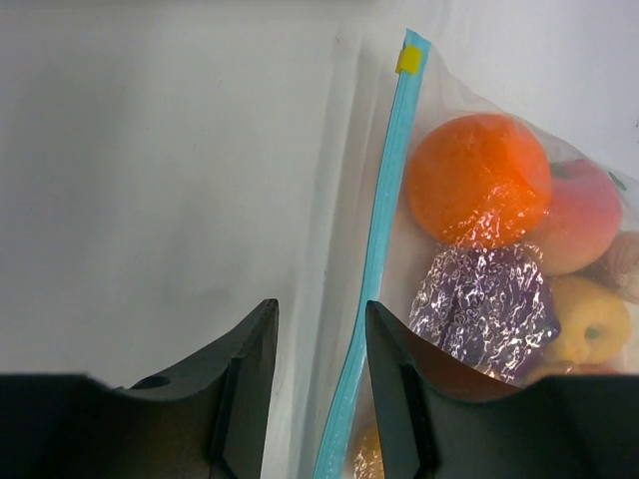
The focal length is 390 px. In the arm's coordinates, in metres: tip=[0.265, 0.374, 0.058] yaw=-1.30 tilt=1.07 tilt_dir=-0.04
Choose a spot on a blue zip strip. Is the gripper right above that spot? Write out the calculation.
Blue zip strip: pixel (333, 446)
Where the gripper would land: (270, 294)
Gap right in the image ~ 0.034 m
Gap up in the image ~ -0.078 m
Image right, in the arm's axes = (cos(yaw), sin(yaw)) = (cos(-1.30), sin(-1.30)) = (0.267, -0.964)
Image up, in the arm's axes = (-sin(yaw), cos(yaw)) = (0.964, 0.267)
Move = gap right * image right + gap up * image up = 0.034 * (0.267, -0.964) + (-0.078) * (0.964, 0.267) = (-0.066, -0.054) m
Goal = tip + move = (0.265, 0.374) + (-0.066, -0.054) = (0.199, 0.320) m
Length of the move = sqrt((-0.066)**2 + (-0.054)**2) = 0.085 m
Lined up (within 0.02 m)? 0.085 >= 0.02, so no
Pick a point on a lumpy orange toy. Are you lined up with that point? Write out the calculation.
Lumpy orange toy: pixel (477, 175)
Where the gripper would land: (270, 294)
Gap right in the image ~ 0.094 m
Gap up in the image ~ 0.060 m
Image right, in the arm's axes = (cos(yaw), sin(yaw)) = (cos(-1.30), sin(-1.30)) = (0.267, -0.964)
Image up, in the arm's axes = (-sin(yaw), cos(yaw)) = (0.964, 0.267)
Move = gap right * image right + gap up * image up = 0.094 * (0.267, -0.964) + 0.060 * (0.964, 0.267) = (0.083, -0.075) m
Goal = tip + move = (0.265, 0.374) + (0.083, -0.075) = (0.348, 0.299) m
Length of the move = sqrt(0.083**2 + (-0.075)**2) = 0.112 m
Lined up (within 0.02 m)? 0.112 >= 0.02, so no
